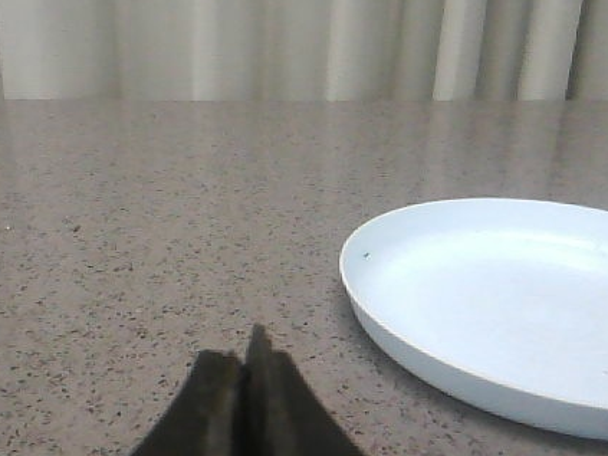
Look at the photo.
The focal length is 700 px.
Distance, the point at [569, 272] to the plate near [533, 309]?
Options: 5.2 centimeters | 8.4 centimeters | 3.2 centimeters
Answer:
5.2 centimeters
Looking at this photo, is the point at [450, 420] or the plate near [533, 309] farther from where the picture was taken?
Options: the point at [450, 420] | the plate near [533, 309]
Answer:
the plate near [533, 309]
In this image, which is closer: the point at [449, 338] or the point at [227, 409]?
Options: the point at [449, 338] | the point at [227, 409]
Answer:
the point at [227, 409]
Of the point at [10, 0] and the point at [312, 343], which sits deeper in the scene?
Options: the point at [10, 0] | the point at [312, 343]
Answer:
the point at [10, 0]
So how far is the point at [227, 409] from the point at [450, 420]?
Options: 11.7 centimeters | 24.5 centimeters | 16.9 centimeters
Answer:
16.9 centimeters
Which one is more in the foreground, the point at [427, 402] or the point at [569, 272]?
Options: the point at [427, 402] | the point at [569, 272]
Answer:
the point at [427, 402]
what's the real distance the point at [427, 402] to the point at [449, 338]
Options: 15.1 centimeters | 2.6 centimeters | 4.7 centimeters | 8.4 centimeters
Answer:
4.7 centimeters
